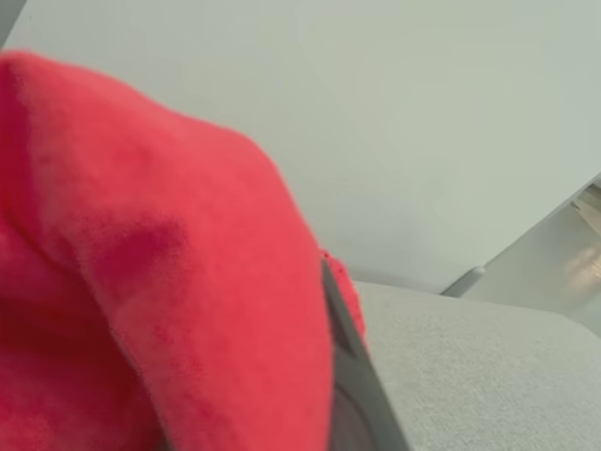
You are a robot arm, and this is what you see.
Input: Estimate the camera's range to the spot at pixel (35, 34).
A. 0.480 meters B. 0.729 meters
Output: A
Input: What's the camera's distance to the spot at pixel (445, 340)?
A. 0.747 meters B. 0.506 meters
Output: B
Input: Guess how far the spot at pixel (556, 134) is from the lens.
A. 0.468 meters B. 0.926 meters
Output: B
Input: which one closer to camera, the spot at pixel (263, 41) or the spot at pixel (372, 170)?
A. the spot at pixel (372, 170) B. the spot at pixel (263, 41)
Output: B
